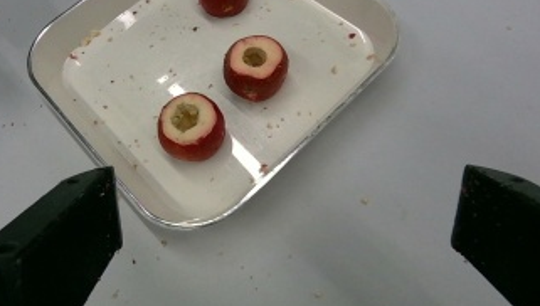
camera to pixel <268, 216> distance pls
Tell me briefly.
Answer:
Measured from the camera, pixel <268, 216> is 16.2 cm away.
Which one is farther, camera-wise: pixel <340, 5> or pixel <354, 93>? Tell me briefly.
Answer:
Between pixel <340, 5> and pixel <354, 93>, the object deeper in the scene is pixel <340, 5>.
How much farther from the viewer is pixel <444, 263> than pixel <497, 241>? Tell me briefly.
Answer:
Pixel <444, 263> is farther from the camera than pixel <497, 241> by 6.9 cm.
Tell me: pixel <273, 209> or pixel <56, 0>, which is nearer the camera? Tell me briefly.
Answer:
Looking at pixel <273, 209> and pixel <56, 0>, what sits nearer the lens is pixel <273, 209>.
